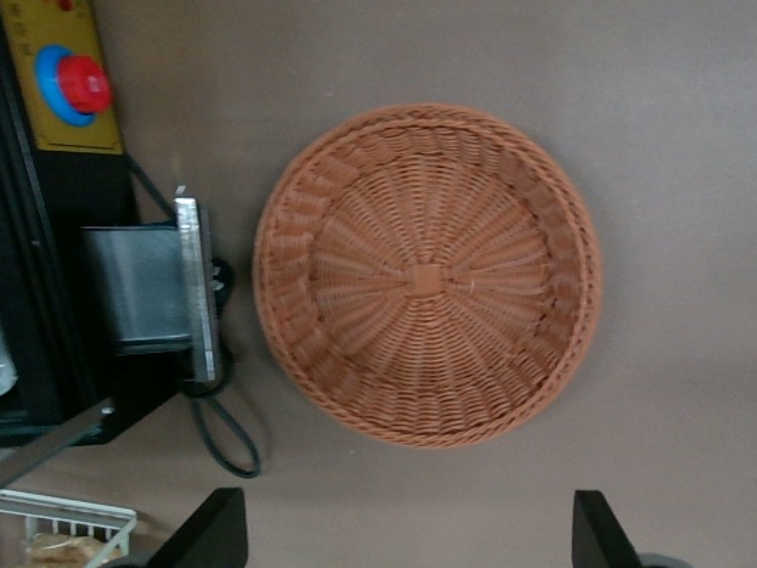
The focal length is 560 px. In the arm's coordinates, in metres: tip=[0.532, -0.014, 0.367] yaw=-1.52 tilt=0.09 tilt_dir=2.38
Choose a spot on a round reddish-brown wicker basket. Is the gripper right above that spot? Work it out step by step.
Round reddish-brown wicker basket: pixel (426, 271)
Going straight down, the gripper lands at: (464, 289)
Error right in the picture ≈ -0.034 m
Error up in the picture ≈ 0.017 m
Picture right, in the arm's axes = (cos(yaw), sin(yaw)) = (cos(-1.52), sin(-1.52)) = (0.051, -0.999)
Picture up, in the arm's axes = (-sin(yaw), cos(yaw)) = (0.999, 0.051)
Move = error right × picture right + error up × picture up = -0.034 × (0.051, -0.999) + 0.017 × (0.999, 0.051) = (0.015, 0.035) m
Target = tip + move = (0.532, -0.014) + (0.015, 0.035) = (0.547, 0.021) m
Length of the move = √(0.015² + 0.035²) = 0.038 m
Lined up (within 0.02 m)? 0.038 ≥ 0.02, so no
